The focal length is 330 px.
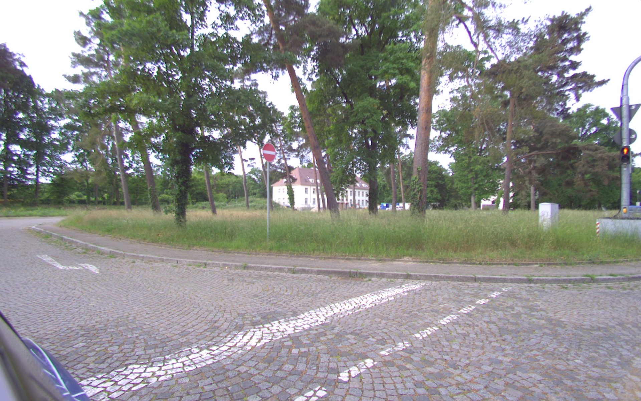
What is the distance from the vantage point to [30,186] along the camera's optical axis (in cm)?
6605

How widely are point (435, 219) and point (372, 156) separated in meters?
8.88

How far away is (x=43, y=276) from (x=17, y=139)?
74435 mm

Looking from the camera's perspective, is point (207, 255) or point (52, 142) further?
point (52, 142)

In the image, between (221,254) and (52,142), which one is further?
(52,142)

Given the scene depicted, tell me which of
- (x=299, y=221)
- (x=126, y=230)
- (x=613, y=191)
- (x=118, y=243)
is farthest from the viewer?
(x=613, y=191)

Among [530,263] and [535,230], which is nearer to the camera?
[530,263]

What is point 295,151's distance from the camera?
202 feet

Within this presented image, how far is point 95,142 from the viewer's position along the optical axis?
37.3 m

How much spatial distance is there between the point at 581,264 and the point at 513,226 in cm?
175

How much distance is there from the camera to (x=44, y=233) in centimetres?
1838

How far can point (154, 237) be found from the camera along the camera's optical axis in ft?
41.8

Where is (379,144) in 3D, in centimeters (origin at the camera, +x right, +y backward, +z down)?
(473, -2462, -397)

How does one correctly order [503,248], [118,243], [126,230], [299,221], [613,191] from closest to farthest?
1. [503,248]
2. [299,221]
3. [118,243]
4. [126,230]
5. [613,191]

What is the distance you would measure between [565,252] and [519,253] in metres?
1.35

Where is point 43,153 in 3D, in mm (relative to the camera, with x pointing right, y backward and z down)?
(-56420, -69129, -9333)

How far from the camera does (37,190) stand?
2674 inches

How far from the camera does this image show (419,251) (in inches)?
358

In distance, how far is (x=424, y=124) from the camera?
43.5ft

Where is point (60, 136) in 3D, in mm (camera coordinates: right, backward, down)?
(-61047, -79809, -14729)

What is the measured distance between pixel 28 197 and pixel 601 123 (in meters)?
126

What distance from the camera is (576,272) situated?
7671mm

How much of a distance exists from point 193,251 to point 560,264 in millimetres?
10338
